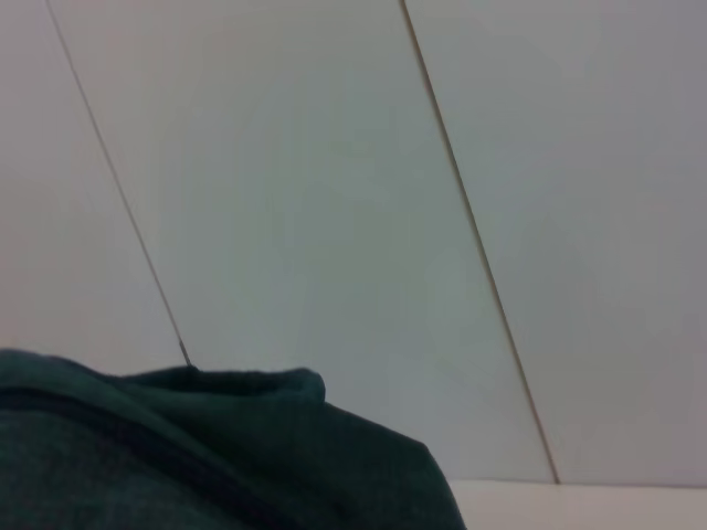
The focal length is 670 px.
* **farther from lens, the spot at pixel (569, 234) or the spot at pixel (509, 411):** the spot at pixel (509, 411)
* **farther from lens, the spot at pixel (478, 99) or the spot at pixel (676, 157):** the spot at pixel (478, 99)
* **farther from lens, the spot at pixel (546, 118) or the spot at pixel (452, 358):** the spot at pixel (452, 358)
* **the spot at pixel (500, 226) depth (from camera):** 43.5 cm
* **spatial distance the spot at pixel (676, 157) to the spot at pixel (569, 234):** 7.7 cm
